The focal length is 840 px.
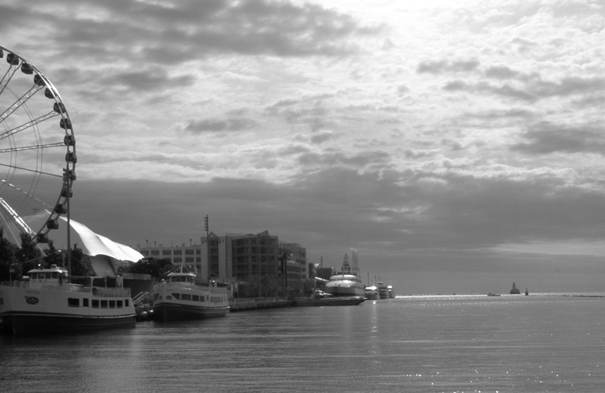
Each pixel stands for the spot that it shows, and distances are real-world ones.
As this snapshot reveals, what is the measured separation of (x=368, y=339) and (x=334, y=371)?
2724 cm

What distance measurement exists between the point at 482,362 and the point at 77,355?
2972 centimetres

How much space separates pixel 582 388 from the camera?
45.2m

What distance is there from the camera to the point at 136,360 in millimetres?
60312

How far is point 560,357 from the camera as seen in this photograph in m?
60.3

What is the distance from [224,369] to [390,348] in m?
18.8

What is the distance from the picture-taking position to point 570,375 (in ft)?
164

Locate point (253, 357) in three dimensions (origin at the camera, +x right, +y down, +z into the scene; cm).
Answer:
(-363, 1202, 6241)

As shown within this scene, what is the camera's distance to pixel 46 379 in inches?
1962

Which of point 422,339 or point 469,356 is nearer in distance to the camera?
point 469,356

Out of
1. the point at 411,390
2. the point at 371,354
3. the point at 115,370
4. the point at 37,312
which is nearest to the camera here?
the point at 411,390

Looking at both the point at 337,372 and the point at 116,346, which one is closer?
the point at 337,372

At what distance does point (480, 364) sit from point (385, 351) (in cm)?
1130

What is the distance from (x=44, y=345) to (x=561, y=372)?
138ft

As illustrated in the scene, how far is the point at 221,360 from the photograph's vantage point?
60.6m

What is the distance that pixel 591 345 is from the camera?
71.5 metres

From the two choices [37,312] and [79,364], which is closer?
[79,364]

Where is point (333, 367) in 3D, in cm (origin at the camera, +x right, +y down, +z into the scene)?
(201, 1127, 5516)

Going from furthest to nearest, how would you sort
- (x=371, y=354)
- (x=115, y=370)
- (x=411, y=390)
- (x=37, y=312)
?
(x=37, y=312), (x=371, y=354), (x=115, y=370), (x=411, y=390)

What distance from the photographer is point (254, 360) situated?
199 feet

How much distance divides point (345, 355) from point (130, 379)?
1878cm

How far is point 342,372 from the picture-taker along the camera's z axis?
2061 inches

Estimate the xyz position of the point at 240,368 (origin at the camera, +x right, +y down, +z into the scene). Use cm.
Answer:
(-412, 1135, 5531)
